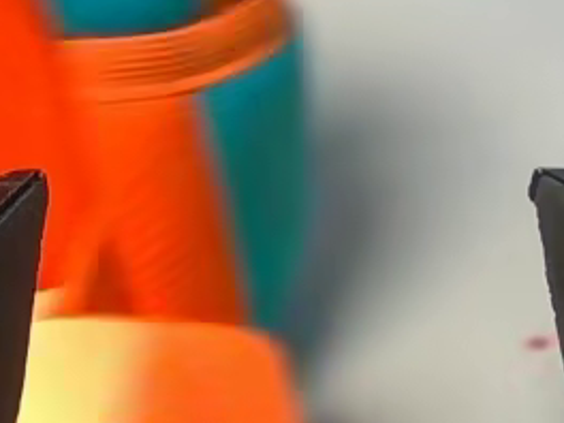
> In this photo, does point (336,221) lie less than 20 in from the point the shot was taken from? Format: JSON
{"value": true}
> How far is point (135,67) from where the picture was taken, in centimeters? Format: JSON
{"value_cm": 17.0}
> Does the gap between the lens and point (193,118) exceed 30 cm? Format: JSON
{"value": false}
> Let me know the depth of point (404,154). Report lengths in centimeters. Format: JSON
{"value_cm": 30.2}
